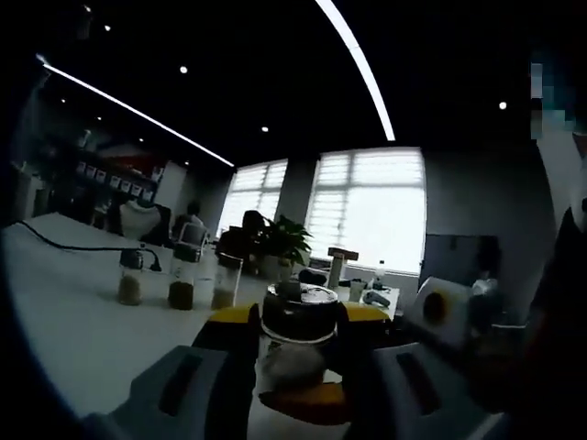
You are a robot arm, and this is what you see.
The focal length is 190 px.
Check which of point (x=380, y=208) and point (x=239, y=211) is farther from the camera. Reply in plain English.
Point (x=239, y=211), by depth.
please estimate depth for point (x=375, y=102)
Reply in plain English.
Roughly 1.64 m from the viewpoint.
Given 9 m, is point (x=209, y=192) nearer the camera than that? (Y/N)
Y
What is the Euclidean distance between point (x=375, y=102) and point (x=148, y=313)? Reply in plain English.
Approximately 2.24 m.
